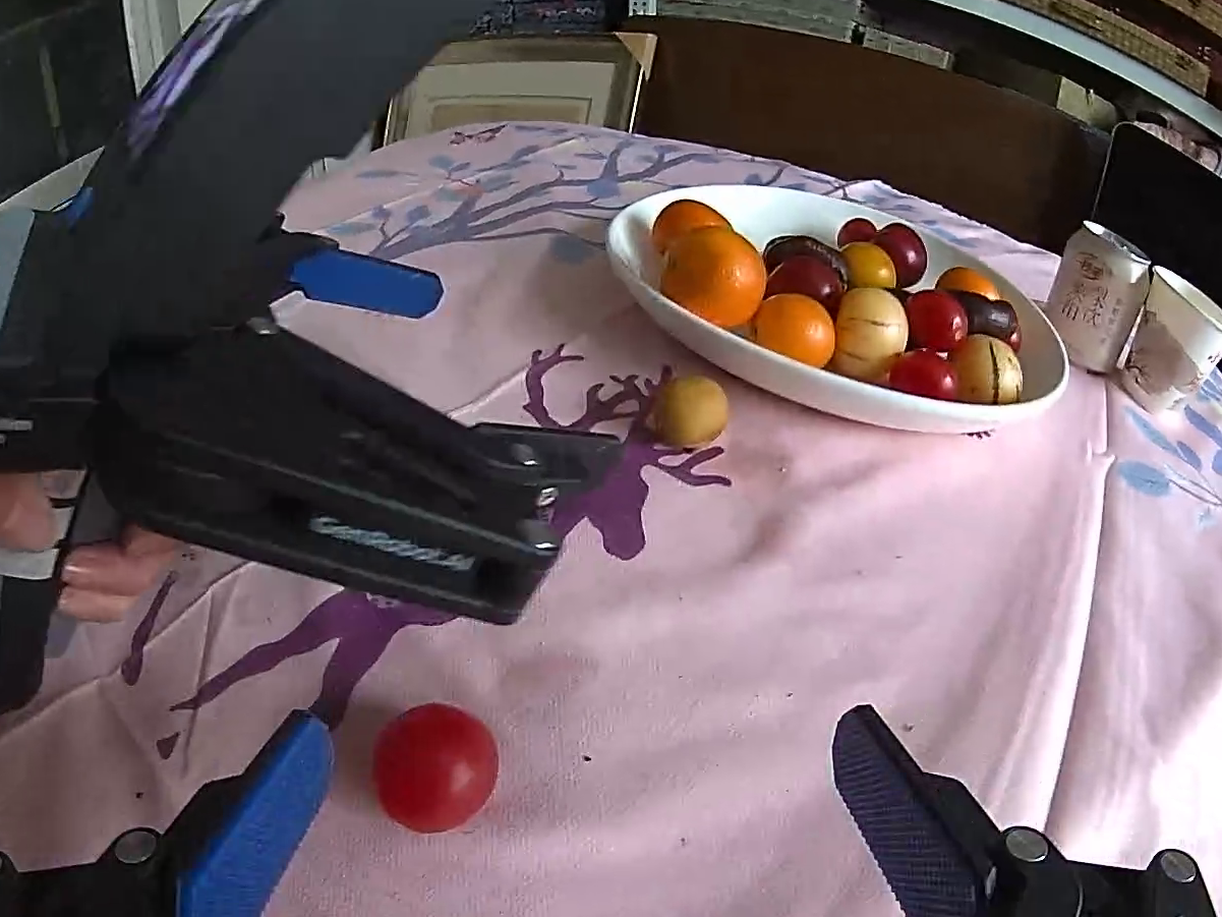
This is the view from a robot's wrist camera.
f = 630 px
<question>The small tan fruit at (689, 410) — how wide is it in reality in centimetres? Answer in a sentence.</question>
<answer>It's about 2.9 centimeters across.</answer>
<question>Measure the red fruit at (434, 766) to the small tan fruit at (689, 410), straight line. Give it in centimetres. Tell me briefly.</question>
<answer>Roughly 14.9 centimeters.</answer>
